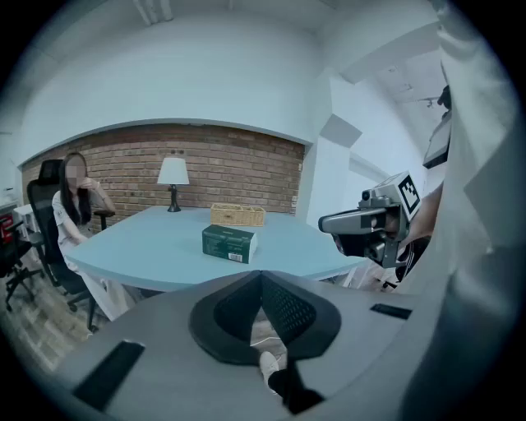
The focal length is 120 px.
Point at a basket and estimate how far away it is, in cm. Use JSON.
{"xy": [237, 215], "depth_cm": 66.6}
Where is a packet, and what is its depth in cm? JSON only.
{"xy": [230, 242], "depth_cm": 35.2}
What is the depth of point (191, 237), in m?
0.475
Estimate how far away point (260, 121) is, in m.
0.803
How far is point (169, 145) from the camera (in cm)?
78.0
